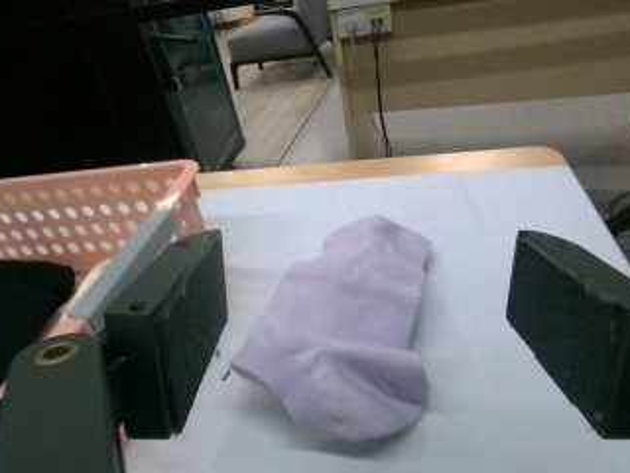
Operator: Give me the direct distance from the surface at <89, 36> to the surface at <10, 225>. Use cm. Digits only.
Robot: 116.6
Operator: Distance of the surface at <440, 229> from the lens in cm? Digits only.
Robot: 31.2
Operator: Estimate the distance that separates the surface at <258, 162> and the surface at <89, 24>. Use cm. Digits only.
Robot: 100.1
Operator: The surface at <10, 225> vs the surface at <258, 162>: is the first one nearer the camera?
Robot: yes
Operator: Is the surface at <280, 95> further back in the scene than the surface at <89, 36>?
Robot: yes
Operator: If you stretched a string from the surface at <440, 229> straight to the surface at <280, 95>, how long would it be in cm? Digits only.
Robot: 279.7
